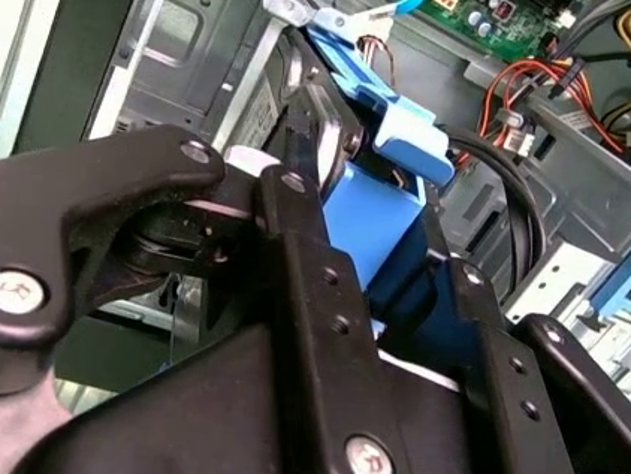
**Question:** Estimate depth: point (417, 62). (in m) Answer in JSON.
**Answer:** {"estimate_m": 0.371}

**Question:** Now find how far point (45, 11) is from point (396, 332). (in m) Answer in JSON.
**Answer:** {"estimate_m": 0.140}

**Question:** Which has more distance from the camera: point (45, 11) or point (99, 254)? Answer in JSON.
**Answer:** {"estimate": "point (45, 11)"}

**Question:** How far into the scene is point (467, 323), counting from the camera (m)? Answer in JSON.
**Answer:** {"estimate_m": 0.108}

